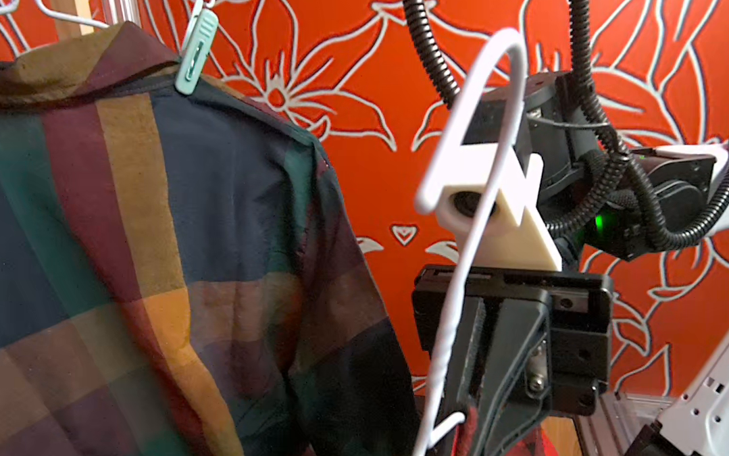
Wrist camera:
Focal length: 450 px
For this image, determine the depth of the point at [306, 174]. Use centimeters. roughly 41 cm
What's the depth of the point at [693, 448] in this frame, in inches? roughly 15 in
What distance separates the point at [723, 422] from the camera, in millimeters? roughly 379 mm
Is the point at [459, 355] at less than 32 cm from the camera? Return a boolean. true
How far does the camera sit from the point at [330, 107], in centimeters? roughly 74 cm
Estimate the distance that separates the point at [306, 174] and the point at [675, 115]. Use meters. roughly 0.53 m
